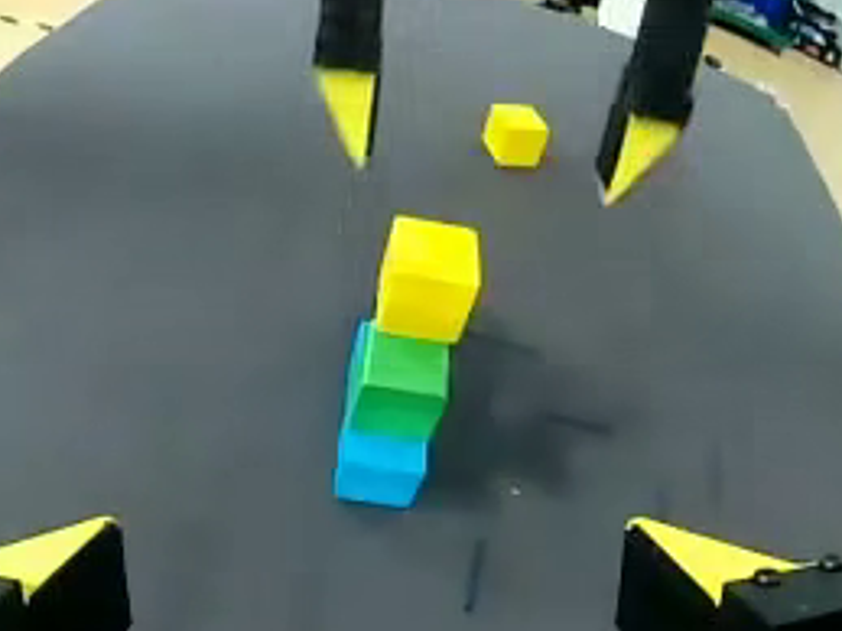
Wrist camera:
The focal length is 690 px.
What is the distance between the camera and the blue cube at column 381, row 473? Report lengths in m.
It's 0.244 m away.
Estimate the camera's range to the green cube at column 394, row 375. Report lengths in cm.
23.3 cm, roughly.
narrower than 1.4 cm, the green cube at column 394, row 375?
nope
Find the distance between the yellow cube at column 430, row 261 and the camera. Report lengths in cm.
The camera is 23.0 cm from the yellow cube at column 430, row 261.
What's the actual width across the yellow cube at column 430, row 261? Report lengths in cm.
roughly 3.3 cm
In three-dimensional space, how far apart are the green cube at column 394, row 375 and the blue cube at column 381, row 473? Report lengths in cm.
Roughly 4.0 cm.
